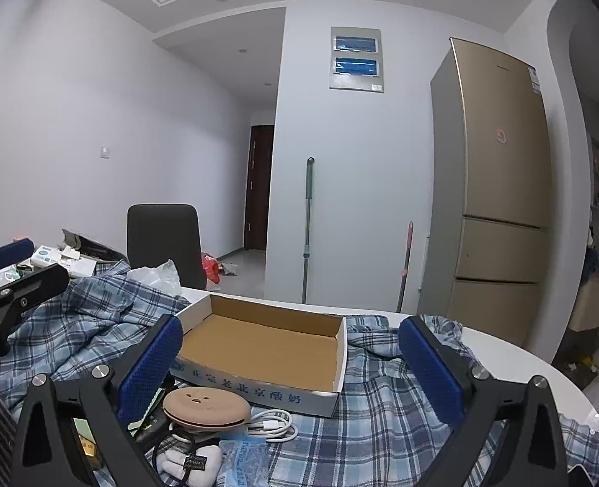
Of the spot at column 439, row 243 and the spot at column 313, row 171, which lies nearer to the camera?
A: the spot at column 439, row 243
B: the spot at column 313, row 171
A: the spot at column 439, row 243
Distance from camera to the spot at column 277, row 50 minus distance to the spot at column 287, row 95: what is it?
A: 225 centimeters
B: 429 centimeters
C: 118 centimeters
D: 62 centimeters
D: 62 centimeters
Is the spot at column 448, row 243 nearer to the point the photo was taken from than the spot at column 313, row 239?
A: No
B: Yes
B: Yes
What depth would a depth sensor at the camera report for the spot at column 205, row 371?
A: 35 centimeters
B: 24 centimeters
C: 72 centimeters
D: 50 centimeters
B: 24 centimeters
